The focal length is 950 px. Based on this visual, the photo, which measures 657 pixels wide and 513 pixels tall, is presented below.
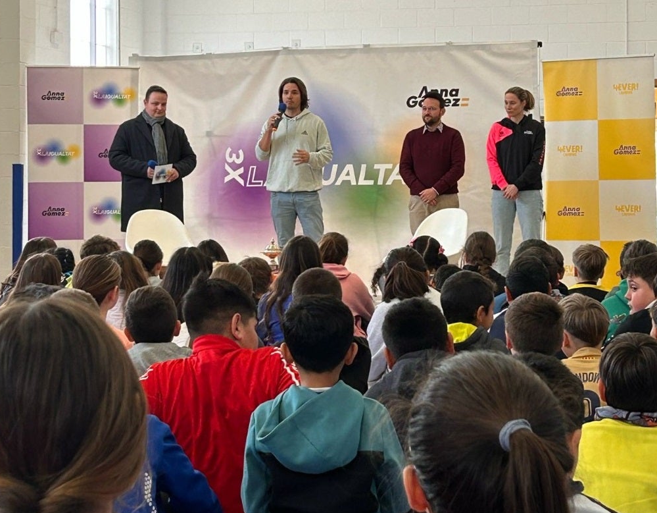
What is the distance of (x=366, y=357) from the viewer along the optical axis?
108 inches

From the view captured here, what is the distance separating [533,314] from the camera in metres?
2.60

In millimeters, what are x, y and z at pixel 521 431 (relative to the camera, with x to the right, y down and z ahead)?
(187, 169, 921)

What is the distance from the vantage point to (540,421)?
102cm

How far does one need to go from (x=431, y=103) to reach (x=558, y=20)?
108 inches

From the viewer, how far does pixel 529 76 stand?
726 cm

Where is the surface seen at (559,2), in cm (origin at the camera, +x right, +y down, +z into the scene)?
(214, -234, 885)

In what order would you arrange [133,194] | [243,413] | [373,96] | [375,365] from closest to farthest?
[243,413]
[375,365]
[133,194]
[373,96]

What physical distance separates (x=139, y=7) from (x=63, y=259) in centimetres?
544

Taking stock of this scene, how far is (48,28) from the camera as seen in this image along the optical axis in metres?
7.82

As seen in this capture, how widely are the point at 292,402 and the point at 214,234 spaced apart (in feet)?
19.8

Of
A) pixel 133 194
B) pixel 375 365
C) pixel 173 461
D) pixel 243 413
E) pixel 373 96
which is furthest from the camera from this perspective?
pixel 373 96

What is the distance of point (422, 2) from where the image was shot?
9.10 metres

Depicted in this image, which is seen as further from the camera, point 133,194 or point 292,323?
point 133,194

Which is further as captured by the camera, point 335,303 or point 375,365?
point 375,365

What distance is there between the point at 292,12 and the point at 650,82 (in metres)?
3.78

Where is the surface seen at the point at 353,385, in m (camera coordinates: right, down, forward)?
(0.07, 0.38, 2.76)

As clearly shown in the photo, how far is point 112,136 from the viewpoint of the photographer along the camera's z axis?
724 cm

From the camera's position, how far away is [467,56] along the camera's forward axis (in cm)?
736

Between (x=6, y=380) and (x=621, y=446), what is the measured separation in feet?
4.42

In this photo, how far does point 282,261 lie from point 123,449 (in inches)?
114

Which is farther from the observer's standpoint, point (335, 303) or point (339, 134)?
point (339, 134)

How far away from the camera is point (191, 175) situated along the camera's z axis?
780 cm
